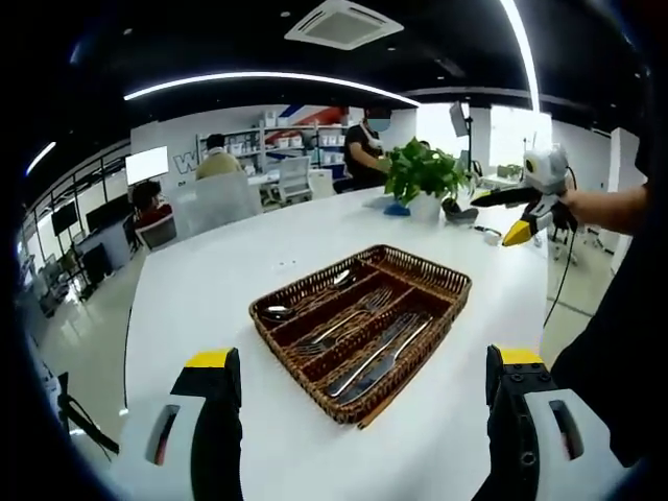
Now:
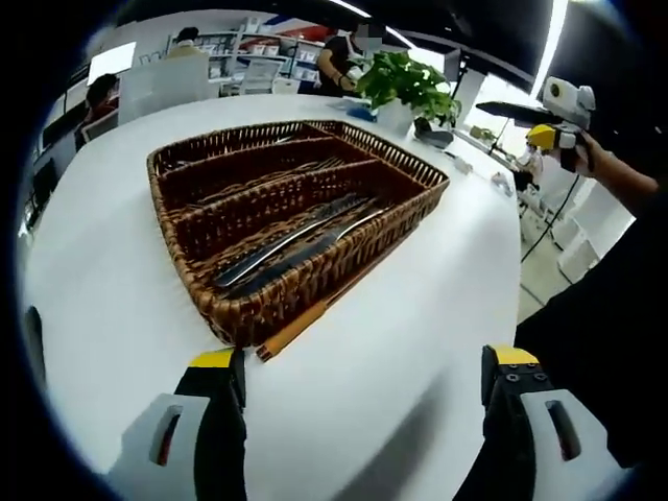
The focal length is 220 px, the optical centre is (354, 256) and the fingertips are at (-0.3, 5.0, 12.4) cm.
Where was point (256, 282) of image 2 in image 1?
[353, 391]
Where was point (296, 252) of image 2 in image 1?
[372, 369]
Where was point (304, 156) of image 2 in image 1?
[362, 291]
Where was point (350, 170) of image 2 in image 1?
[396, 304]
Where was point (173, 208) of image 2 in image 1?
[283, 346]
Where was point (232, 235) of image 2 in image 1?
[331, 365]
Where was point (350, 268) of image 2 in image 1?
[405, 374]
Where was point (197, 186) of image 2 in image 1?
[295, 329]
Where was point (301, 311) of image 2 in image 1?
[379, 402]
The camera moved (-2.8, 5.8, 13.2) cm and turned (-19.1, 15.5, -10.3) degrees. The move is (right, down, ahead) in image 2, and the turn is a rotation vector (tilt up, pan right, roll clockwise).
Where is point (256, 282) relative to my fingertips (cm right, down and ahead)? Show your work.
Match in image 1: (353, 391)
Lens distortion: too large to triangulate
Depth by eye ≈ 14.6 cm
Right of the camera ≈ -7.1 cm
Down from the camera ≈ 1.8 cm
From the fingertips = (right, down, depth) - fingertips = (-7.1, 1.8, 14.6) - (-0.3, 5.0, 12.4) = (-6.8, -3.2, 2.2) cm
If I closed now, would that point be between the fingertips? no
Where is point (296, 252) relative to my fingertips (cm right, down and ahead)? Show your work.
Match in image 1: (372, 369)
Lens distortion: too large to triangulate
Depth by eye ≈ 17.7 cm
Right of the camera ≈ -4.8 cm
Down from the camera ≈ -0.4 cm
From the fingertips = (right, down, depth) - fingertips = (-4.8, -0.4, 17.7) - (-0.3, 5.0, 12.4) = (-4.5, -5.4, 5.3) cm
If I closed now, would that point be between the fingertips? no
